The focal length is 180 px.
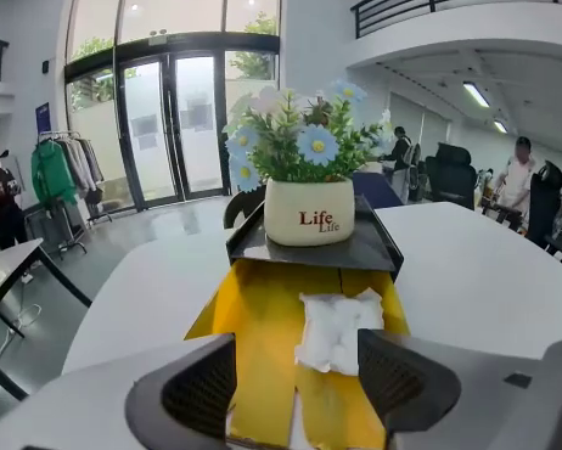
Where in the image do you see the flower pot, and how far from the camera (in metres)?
(307, 212), 0.202 metres

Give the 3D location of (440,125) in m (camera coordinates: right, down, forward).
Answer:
(4.663, -3.126, 4.001)

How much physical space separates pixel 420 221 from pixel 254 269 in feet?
1.634

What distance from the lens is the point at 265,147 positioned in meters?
0.178

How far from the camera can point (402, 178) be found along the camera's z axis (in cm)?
325.3

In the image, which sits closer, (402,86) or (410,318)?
(410,318)

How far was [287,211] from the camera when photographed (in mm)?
203

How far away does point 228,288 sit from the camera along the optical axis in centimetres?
20.7

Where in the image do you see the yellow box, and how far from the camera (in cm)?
(258, 352), 16.2 cm

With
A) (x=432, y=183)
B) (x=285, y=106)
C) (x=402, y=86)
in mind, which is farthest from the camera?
(x=402, y=86)

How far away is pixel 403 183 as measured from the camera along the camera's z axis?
10.722ft

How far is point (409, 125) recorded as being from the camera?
367.0cm

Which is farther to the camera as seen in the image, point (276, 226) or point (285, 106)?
point (276, 226)

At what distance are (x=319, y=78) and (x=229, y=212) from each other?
312.3 centimetres

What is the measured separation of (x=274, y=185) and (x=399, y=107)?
16.231 ft

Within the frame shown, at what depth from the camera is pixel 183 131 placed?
2.659 metres

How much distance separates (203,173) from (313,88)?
235.2cm

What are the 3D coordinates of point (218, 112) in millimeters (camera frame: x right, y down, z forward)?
(-1023, -1811, 2695)

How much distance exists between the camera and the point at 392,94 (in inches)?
124.62
